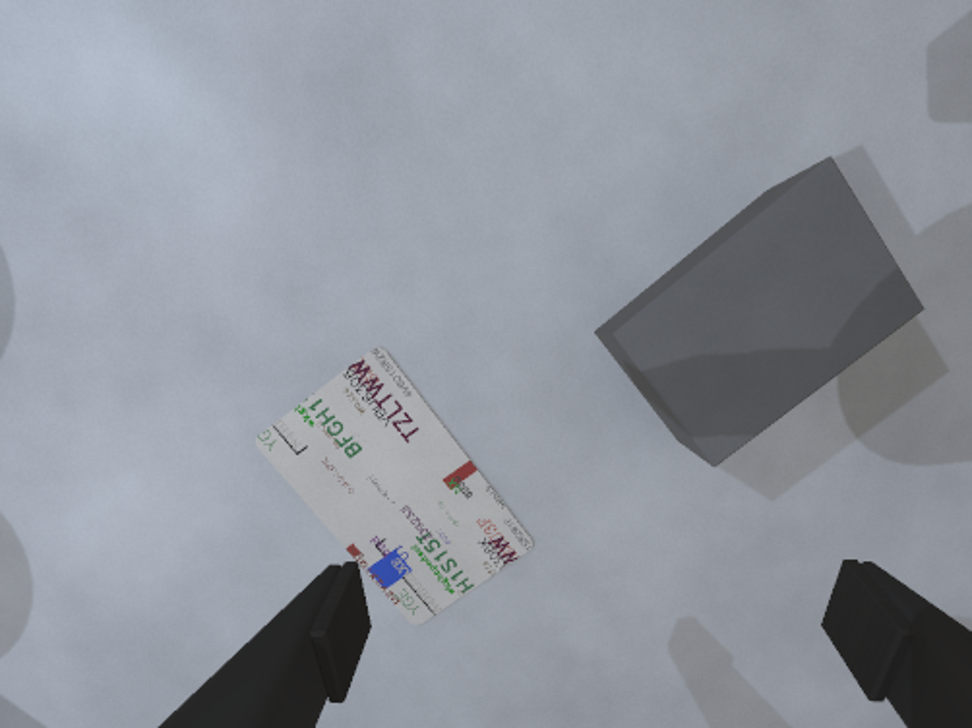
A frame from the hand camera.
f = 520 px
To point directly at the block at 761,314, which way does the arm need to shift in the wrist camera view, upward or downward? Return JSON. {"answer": "up"}
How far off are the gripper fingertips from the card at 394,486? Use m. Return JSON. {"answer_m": 0.106}
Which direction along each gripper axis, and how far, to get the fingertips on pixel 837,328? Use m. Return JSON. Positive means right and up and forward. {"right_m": 0.068, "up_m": 0.027, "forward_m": 0.068}
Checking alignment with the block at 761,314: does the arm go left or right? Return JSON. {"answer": "right"}
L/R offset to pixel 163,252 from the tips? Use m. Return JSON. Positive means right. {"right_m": -0.124}
